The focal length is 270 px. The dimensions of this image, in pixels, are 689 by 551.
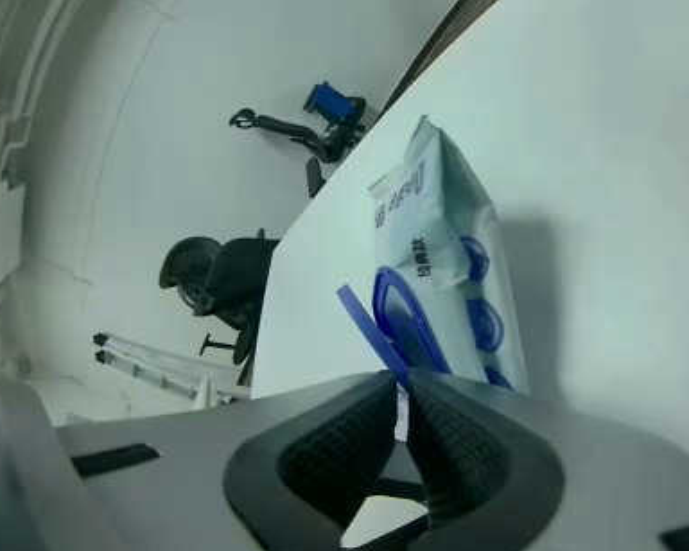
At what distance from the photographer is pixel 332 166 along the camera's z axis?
2350 mm

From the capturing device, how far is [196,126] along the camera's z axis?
2046 mm

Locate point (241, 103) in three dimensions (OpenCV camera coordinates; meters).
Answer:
(-0.942, -1.417, 2.034)

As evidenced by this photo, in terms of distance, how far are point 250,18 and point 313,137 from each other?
1.188 meters

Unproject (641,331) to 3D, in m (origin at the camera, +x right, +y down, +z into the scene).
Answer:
(0.133, 0.032, 0.079)

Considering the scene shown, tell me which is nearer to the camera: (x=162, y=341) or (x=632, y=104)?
(x=632, y=104)

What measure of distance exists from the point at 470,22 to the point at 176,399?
196.02 inches

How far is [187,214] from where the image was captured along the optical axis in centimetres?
241.0

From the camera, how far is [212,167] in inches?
88.94

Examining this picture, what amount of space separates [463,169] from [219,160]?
2606 millimetres

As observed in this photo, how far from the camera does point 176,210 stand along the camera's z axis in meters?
2.367

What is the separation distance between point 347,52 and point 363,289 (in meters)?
2.602

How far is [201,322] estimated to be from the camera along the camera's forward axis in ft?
9.697

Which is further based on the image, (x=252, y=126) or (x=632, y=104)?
(x=252, y=126)

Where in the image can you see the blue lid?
[363,318]

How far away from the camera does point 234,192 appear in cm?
242.2

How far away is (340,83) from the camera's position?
6.951ft

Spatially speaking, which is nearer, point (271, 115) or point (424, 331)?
point (424, 331)
